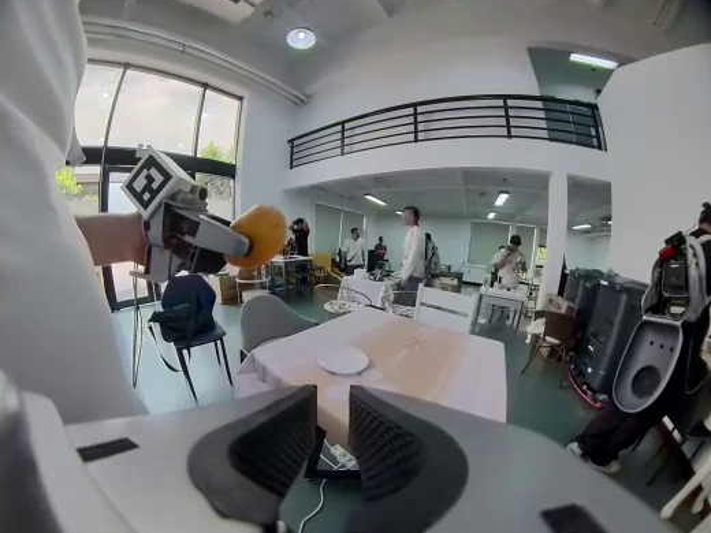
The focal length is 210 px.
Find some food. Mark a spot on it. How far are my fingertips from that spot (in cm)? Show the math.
Where the fingertips would meet: pixel (325, 383), depth: about 10.7 cm
Food: pixel (260, 233), depth: about 23.5 cm
Forward = object depth - fingertip depth = 23.5 - 10.7 = 12.8 cm
Right of the fingertips: about -8.7 cm
Down from the fingertips: about -11.7 cm
Distance = sqrt(forward^2 + right^2 + down^2) = sqrt(12.8^2 + (-8.7)^2 + (-11.7)^2) = 19.4 cm
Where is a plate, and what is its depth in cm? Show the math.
Position in the image: (342, 360)
Opposite edges: (317, 360), (369, 360)
Size in the image = 369 - 317 = 52 px
Real size: about 15.9 cm
Distance from the camera = focal length * real size / size in the image = 210 * 15.9 / 52 = 64.2 cm
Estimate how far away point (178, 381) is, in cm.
142.6
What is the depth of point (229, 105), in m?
3.46
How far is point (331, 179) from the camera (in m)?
4.07
